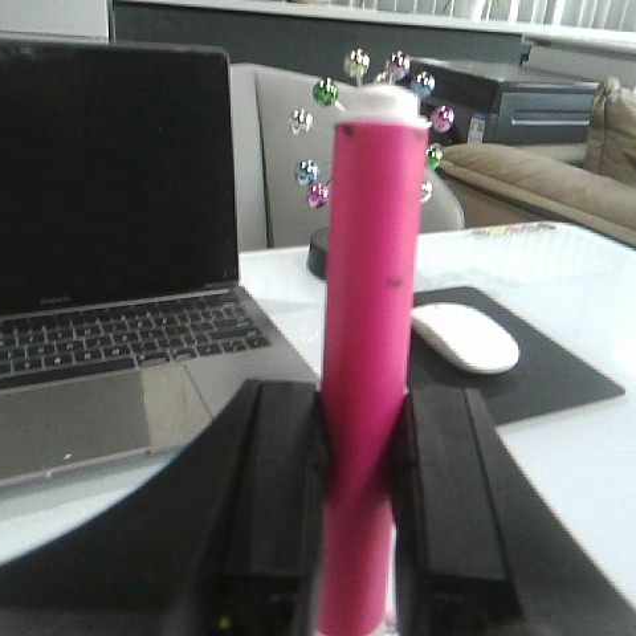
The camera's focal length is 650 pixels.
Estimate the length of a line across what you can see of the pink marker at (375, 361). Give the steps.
Real span ≈ 1.4 cm
Opposite edges: (325, 357), (406, 364)
Span in pixels = √((406 - 325)² + (364 - 357)²) = 81 px
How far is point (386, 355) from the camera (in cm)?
10.3
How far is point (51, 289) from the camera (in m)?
0.52
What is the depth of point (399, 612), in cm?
8.9
